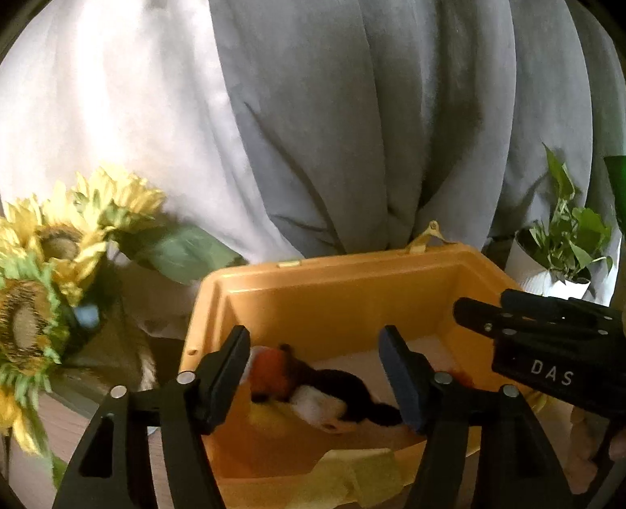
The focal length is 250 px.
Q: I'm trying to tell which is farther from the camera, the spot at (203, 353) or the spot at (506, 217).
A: The spot at (506, 217).
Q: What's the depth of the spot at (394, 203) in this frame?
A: 28.5 cm.
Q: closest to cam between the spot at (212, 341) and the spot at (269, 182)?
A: The spot at (212, 341).
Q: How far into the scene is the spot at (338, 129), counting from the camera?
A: 20.5 cm.
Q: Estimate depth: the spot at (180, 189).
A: 20.9 cm.
